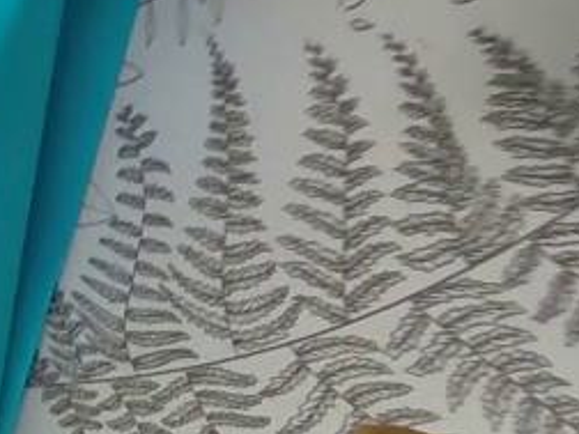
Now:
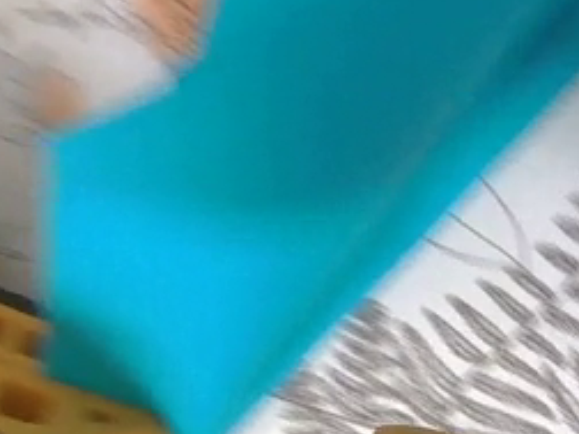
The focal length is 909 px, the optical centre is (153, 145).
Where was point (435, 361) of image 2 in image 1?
[104, 313]
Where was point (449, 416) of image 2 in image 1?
[128, 351]
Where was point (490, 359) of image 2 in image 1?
[130, 295]
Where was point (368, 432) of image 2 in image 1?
[93, 386]
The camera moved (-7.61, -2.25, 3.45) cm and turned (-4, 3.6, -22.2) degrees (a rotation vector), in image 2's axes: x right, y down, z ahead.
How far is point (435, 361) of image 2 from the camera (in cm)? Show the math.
In image 1: (104, 313)
Lens distortion: small
Corrected for the turn = (104, 313) rotated by (4, -3.6, 22.2) degrees = (1, 209)
Disparity in x = 1 − 435 = -434 px
Pixels from centre = 1 − 153 = -152 px
Depth = (focal length × move right − pixels from centre × move ahead) / disparity = (909 × (-7.61) − (-152) × 3.45) / (-434) = (-6917.49 − (-524.4)) / (-434) = -6393.09 / (-434) = 14.7 cm
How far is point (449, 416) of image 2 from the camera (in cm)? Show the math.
In image 1: (128, 351)
Lens distortion: small
Corrected for the turn = (128, 351) rotated by (4, -3.6, 22.2) degrees = (9, 252)
Disparity in x = 9 − 449 = -440 px
Pixels from centre = 9 − 153 = -144 px
Depth = (focal length × move right − pixels from centre × move ahead) / disparity = (909 × (-7.61) − (-144) × 3.45) / (-440) = (-6917.49 − (-496.8)) / (-440) = -6420.69 / (-440) = 14.6 cm
